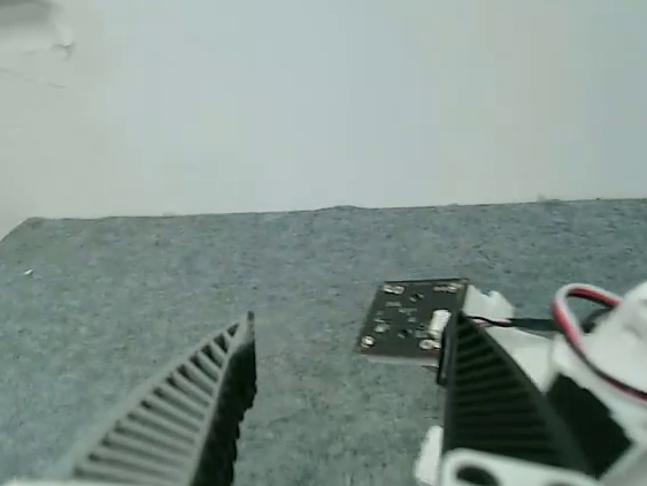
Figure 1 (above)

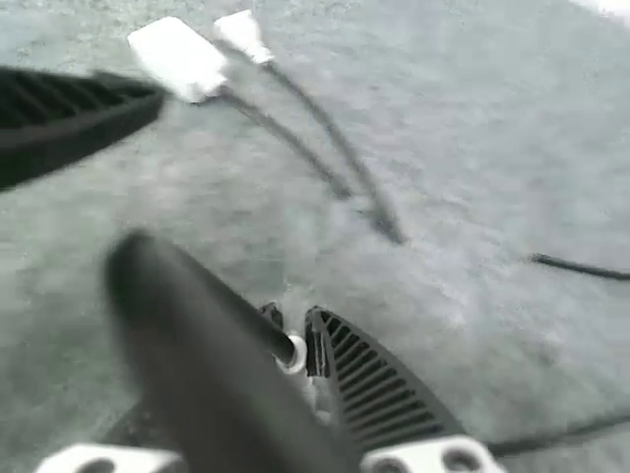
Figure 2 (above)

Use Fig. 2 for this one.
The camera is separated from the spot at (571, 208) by 24.8 cm.
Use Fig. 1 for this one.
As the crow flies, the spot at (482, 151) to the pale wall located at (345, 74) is 14.2 cm.
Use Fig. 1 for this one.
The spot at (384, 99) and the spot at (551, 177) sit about 16.8 cm from each other.
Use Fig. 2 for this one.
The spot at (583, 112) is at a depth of 28.4 cm.
